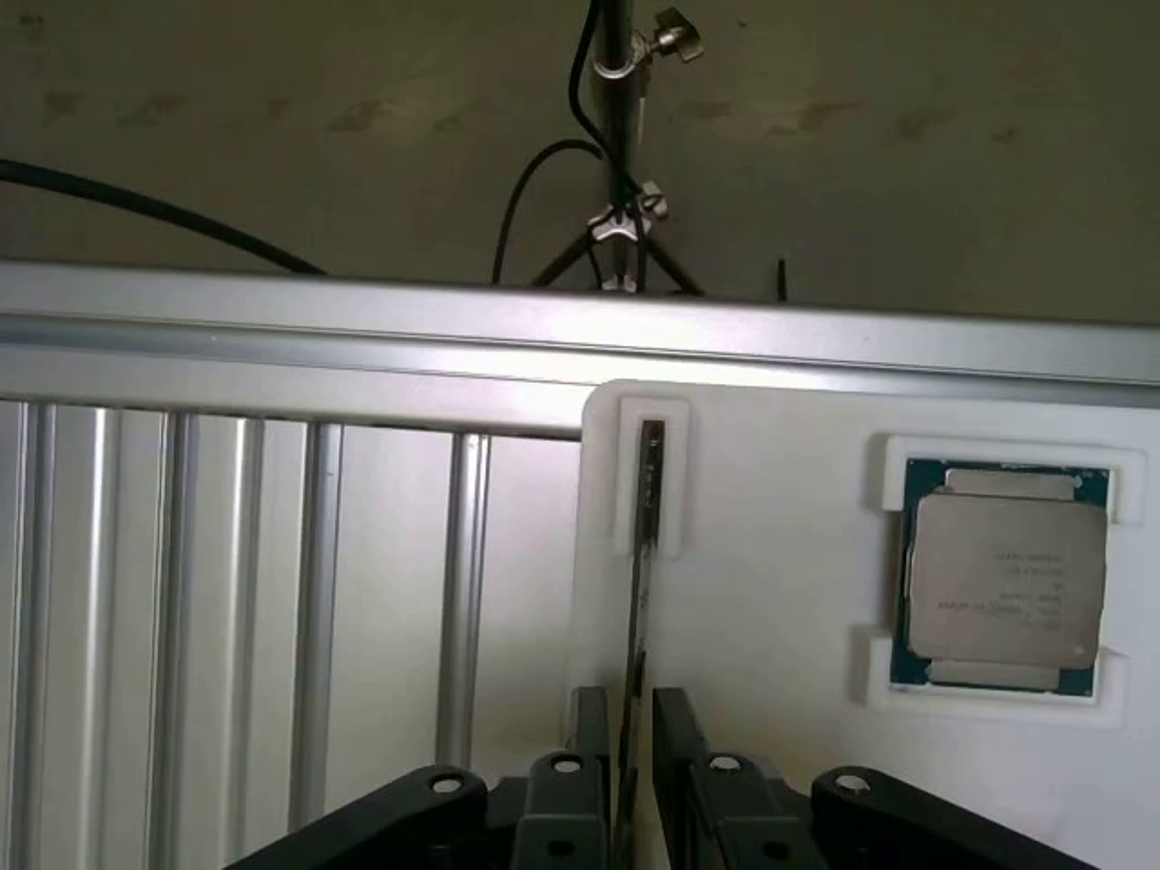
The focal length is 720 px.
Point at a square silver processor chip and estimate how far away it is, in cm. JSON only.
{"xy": [1005, 579], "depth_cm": 15.9}
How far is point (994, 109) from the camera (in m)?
1.003
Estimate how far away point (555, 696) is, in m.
0.188
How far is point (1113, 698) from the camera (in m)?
0.162
